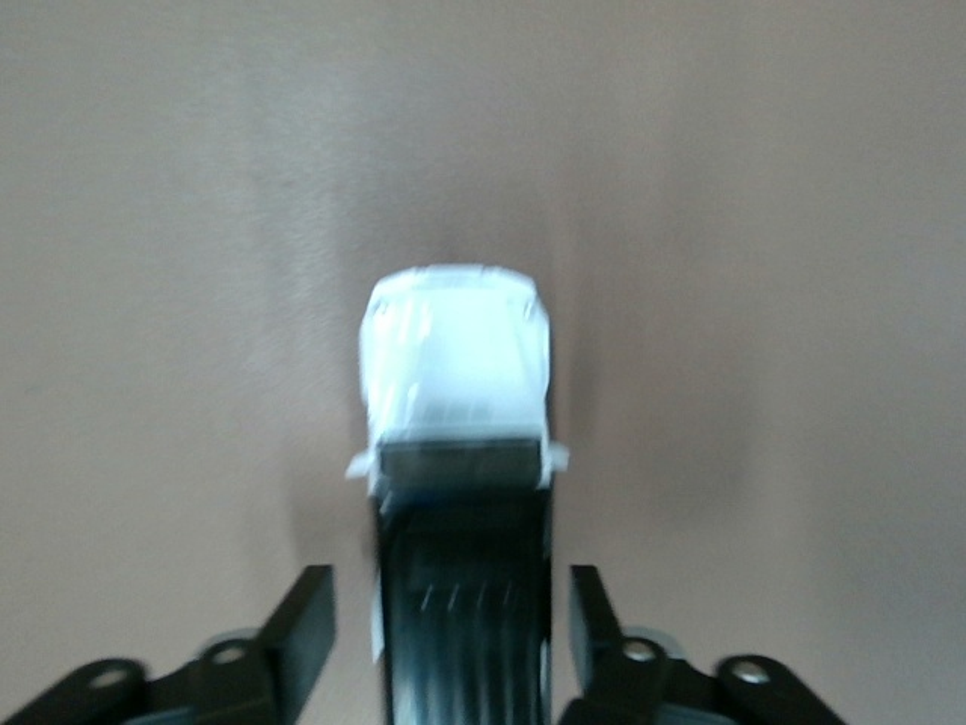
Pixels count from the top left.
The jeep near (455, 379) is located 0.060 m from the end effector's fingertips.
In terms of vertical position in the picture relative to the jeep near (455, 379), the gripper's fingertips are further down.
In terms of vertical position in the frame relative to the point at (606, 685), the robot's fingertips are further up.
